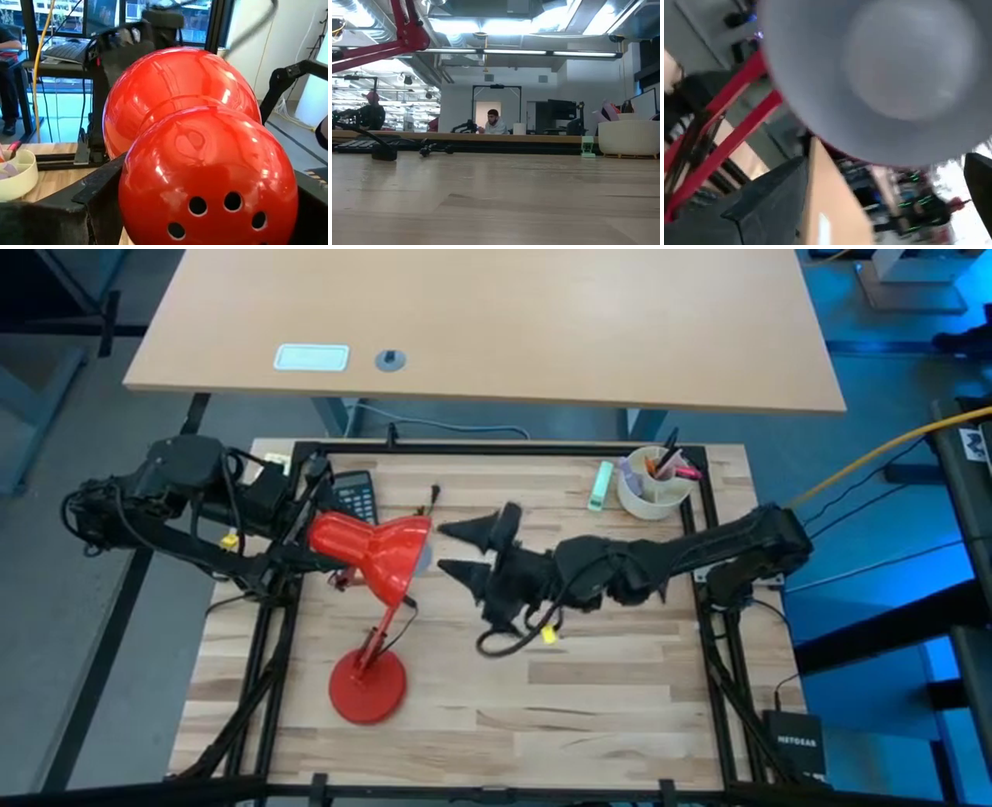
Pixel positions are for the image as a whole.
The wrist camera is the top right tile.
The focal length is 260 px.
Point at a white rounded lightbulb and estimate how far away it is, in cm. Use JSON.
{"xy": [912, 49], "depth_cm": 13.5}
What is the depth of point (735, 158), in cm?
66.8
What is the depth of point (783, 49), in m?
0.131
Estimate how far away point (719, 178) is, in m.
0.586
